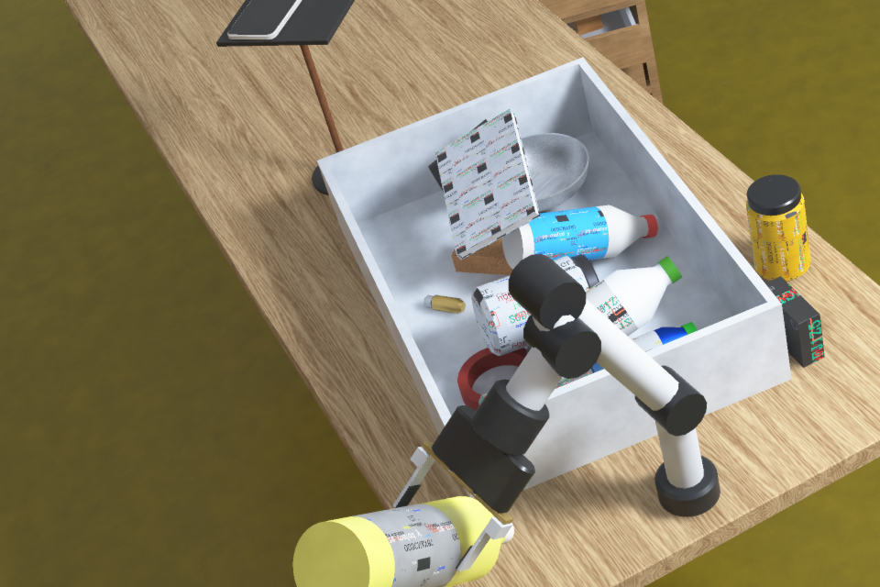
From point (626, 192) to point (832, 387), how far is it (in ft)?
1.542

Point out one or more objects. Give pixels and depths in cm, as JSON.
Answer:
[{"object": "book", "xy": [487, 184], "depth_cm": 208.4}, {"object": "box", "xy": [799, 324], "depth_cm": 186.0}]

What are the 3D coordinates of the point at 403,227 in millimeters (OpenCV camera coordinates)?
(-51, -93, 2278)

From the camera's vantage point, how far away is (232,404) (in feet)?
10.117

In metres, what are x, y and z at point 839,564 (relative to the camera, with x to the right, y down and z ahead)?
(0.611, 0.415, 2.490)

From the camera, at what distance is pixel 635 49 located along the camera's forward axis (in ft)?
9.888

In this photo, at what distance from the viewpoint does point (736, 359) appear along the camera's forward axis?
72.76 inches

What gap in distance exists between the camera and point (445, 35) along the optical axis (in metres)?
2.633

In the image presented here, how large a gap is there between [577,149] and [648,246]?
0.674ft

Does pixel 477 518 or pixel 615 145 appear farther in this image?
pixel 615 145

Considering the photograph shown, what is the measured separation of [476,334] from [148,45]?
1057mm

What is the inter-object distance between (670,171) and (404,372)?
41.9cm

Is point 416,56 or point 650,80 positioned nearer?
point 416,56

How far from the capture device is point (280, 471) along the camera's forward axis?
9.583ft

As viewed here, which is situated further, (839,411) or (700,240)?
(700,240)

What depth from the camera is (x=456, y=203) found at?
82.79 inches

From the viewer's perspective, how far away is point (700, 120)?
3.402 m

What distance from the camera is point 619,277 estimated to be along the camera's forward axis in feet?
6.025
